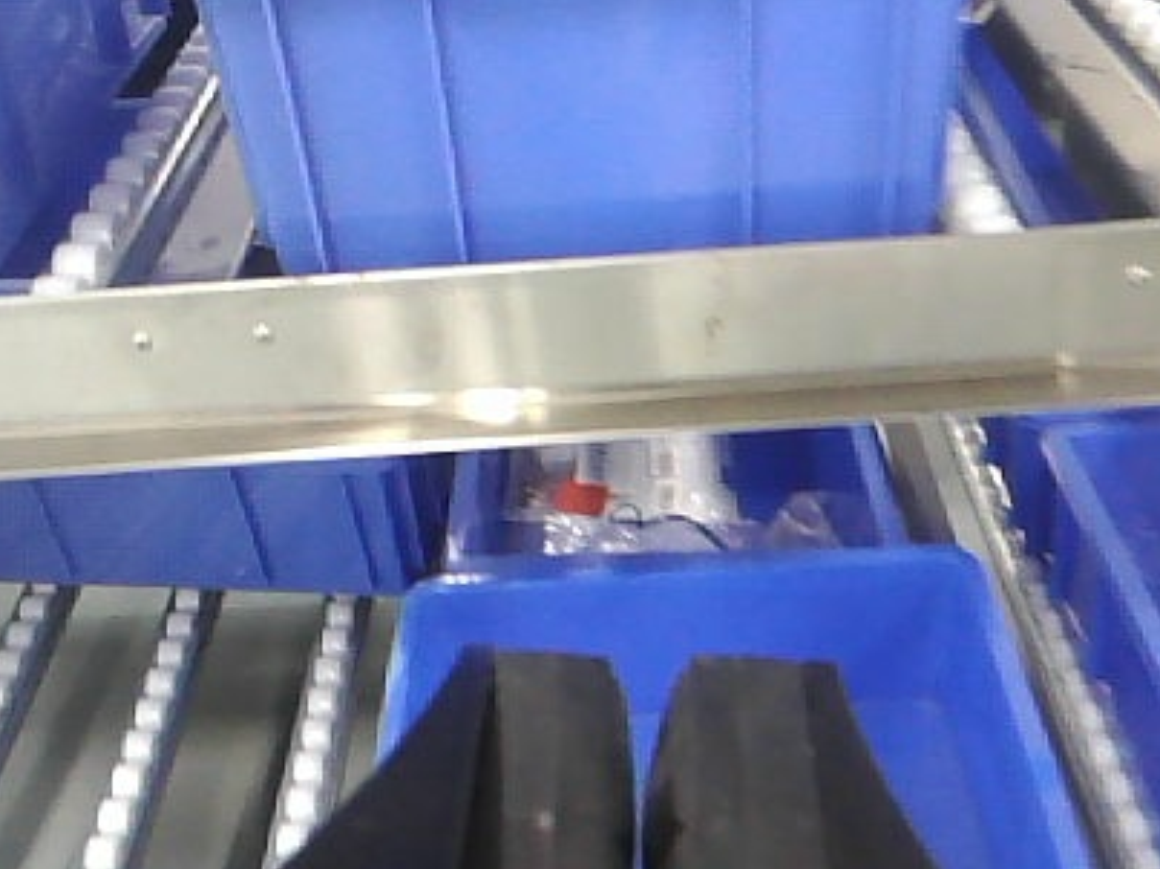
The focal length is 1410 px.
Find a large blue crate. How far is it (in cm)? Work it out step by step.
Location: (510, 35)
Edges: (214, 43), (957, 43)
Apparent size = 957 - 214 = 743 px
Actual size ≈ 31.7 cm
Depth = focal length * actual size / apparent size = 1410 * 31.7 / 743 = 60.2 cm
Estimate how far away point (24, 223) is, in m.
0.776
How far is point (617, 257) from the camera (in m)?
0.644
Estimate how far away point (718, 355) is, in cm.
66.3
